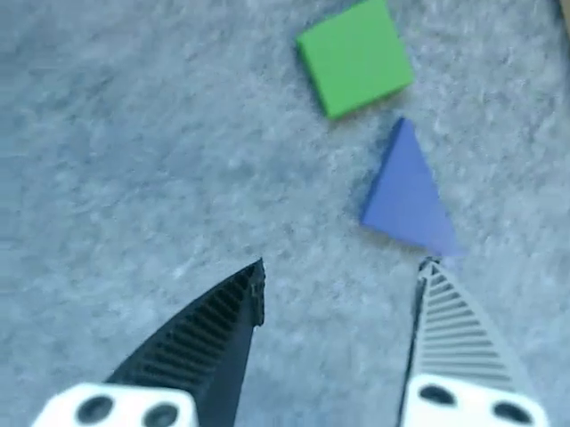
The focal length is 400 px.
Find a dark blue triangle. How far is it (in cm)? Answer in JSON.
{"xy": [406, 190], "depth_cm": 16.3}
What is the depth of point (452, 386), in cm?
7.4
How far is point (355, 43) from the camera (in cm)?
15.3
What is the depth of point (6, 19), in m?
0.171
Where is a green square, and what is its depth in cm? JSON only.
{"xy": [354, 56], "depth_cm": 15.4}
